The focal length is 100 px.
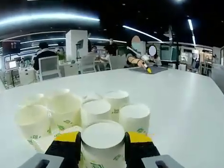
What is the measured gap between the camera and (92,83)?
0.637 meters

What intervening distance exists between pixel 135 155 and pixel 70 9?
4.002 metres

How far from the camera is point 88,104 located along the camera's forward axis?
18.1cm

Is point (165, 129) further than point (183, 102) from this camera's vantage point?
No

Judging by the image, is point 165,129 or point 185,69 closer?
point 165,129

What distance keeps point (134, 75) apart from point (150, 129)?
0.700m

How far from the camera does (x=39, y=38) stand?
419.1 centimetres

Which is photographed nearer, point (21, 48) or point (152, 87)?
point (152, 87)

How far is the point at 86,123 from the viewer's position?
0.147m

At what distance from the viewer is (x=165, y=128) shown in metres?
0.226

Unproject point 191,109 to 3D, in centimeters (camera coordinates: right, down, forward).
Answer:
(31.1, 9.7, 30.0)

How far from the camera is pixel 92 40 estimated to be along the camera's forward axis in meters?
5.756

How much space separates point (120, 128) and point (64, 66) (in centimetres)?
286.5

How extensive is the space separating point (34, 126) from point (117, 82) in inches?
22.05

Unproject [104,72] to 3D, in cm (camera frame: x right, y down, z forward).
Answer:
(-7.3, -11.2, 103.3)

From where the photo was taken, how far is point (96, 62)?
10.781 ft

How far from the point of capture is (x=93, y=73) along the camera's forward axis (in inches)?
39.25
